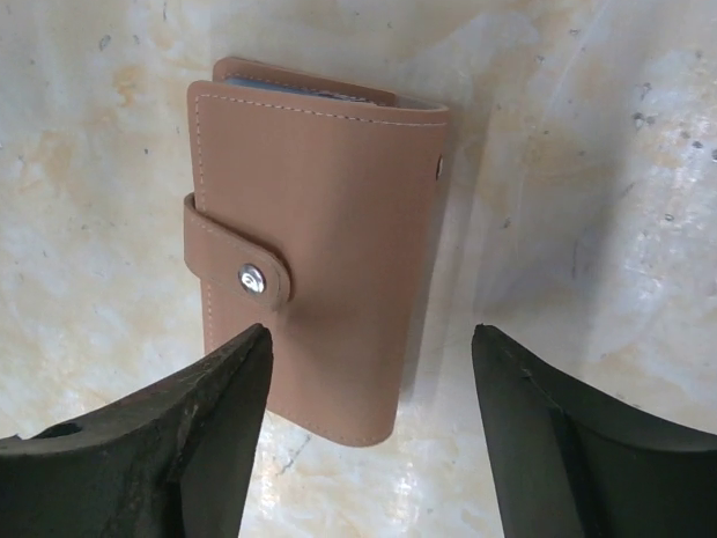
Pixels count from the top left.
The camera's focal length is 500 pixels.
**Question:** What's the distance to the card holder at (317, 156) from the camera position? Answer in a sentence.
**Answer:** The distance between the lens and the card holder at (317, 156) is 13 cm.

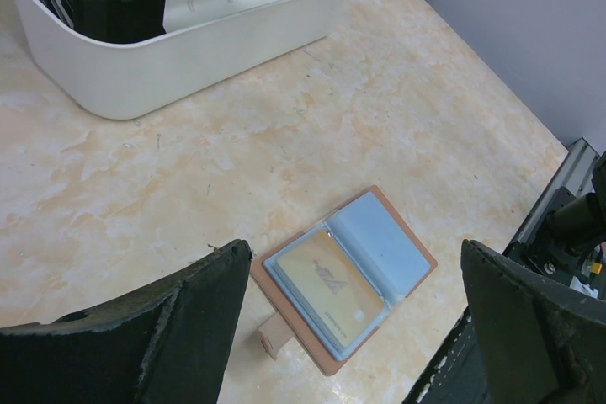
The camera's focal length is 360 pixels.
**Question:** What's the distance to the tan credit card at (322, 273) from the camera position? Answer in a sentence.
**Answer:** The distance between the lens and the tan credit card at (322, 273) is 30 cm.

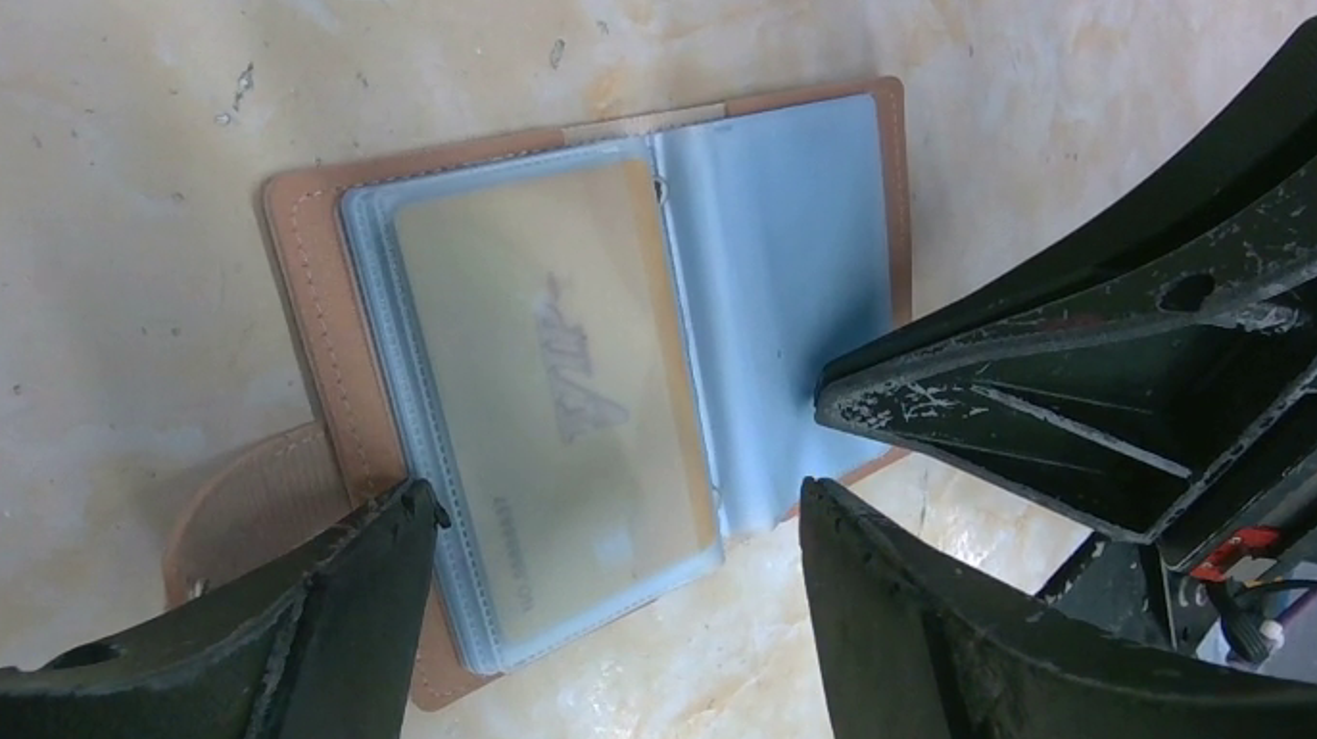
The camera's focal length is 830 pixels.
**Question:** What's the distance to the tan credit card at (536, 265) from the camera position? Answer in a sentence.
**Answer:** The distance between the lens and the tan credit card at (536, 265) is 16 cm.

